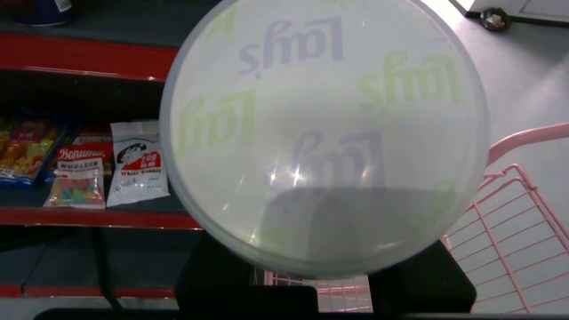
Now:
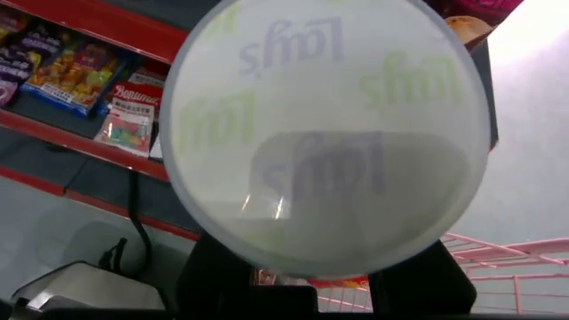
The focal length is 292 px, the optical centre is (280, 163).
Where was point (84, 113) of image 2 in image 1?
[29, 183]
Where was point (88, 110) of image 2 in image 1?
[32, 180]
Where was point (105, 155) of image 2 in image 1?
[58, 219]
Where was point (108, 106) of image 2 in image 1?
[54, 172]
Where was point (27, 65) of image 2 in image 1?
out of view
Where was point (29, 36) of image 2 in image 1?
out of view
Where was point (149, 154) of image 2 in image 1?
[106, 204]
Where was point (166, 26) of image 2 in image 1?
[81, 41]
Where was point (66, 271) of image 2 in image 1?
out of view
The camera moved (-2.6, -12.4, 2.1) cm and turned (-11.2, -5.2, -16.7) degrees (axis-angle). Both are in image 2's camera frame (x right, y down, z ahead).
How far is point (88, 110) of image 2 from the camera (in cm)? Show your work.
Match in image 1: (32, 180)
Lens distortion: small
With the camera's turn undone = (32, 180) rotated by (11.2, 5.2, 16.7) degrees = (81, 58)
Shift in y = 58 - 110 = -52 px
Pixels from centre = 58 - 163 = -105 px
Depth = (focal length * move down - pixels from centre * move ahead) / shift = (292 * (-12.4) - (-105) * 2.1) / (-52) = (-3620.8 - (-220.5)) / (-52) = -3400.3 / (-52) = 65.4 cm
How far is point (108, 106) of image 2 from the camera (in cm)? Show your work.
Match in image 1: (54, 172)
Lens distortion: small
With the camera's turn undone = (54, 172) rotated by (11.2, 5.2, 16.7) degrees = (101, 56)
Shift in y = 56 - 106 = -50 px
Pixels from centre = 56 - 163 = -107 px
Depth = (focal length * move down - pixels from centre * move ahead) / shift = (292 * (-12.4) - (-107) * 2.1) / (-50) = (-3620.8 - (-224.7)) / (-50) = -3396.1 / (-50) = 67.9 cm
